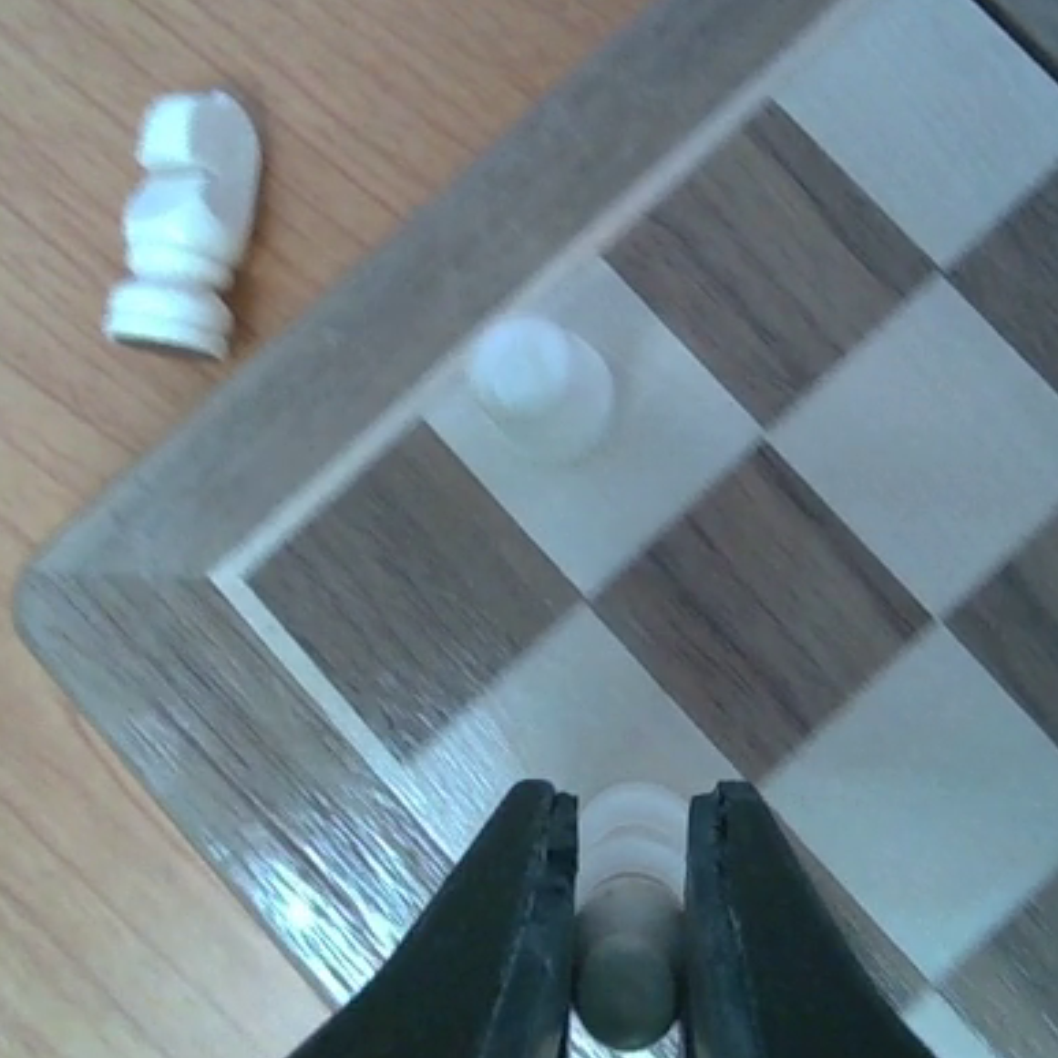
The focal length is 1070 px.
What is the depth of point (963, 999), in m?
0.125
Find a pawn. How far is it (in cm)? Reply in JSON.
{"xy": [545, 386], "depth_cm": 10.7}
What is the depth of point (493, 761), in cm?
13.0
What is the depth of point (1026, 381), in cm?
13.0
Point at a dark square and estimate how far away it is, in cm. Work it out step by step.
Pixel: (755, 605)
Edges: (677, 522), (842, 701)
Apparent size = √((842 − 677)² + (701 − 522)²) = 243 px
True size ≈ 2.9 cm
Distance = focal length × true size / apparent size = 1070 × 2.9 / 243 = 12.8 cm
